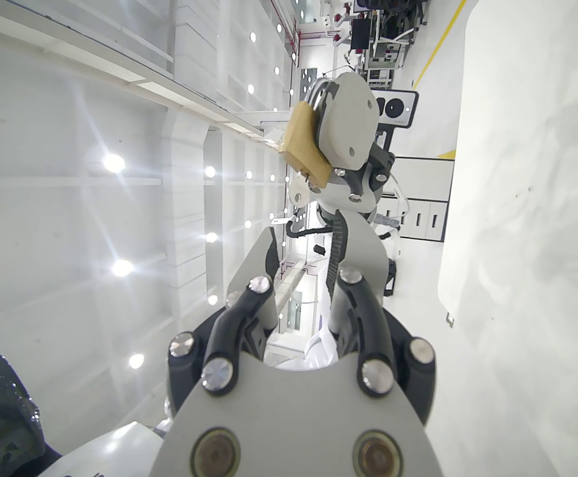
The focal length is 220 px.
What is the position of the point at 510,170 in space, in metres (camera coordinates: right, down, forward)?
(0.305, -0.080, 0.279)

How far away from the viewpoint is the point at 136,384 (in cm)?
293.2

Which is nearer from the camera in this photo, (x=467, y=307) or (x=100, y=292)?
(x=467, y=307)

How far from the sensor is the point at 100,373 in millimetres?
2485

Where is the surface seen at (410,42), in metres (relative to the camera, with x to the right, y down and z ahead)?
(2.147, -3.302, 3.609)

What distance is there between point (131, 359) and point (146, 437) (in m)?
3.65

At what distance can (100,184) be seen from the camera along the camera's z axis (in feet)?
7.82

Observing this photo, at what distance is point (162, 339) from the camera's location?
3.32m

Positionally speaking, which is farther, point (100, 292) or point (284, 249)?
point (284, 249)

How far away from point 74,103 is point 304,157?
3248 millimetres

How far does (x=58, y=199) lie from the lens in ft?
6.64

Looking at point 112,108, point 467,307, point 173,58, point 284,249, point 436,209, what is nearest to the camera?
point 467,307

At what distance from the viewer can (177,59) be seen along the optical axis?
3014 millimetres

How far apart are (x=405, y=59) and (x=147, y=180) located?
16.884ft

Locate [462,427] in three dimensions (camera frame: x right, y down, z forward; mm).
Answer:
(285, 332, 317)

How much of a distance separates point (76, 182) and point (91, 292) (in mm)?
1290

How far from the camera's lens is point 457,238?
42.1 cm

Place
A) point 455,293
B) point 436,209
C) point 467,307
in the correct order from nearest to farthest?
point 467,307
point 455,293
point 436,209

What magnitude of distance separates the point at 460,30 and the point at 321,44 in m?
5.43

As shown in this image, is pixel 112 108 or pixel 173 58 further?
pixel 173 58

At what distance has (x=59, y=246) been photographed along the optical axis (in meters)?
2.07

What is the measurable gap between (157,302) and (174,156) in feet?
7.38

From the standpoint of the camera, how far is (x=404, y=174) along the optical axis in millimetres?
1932
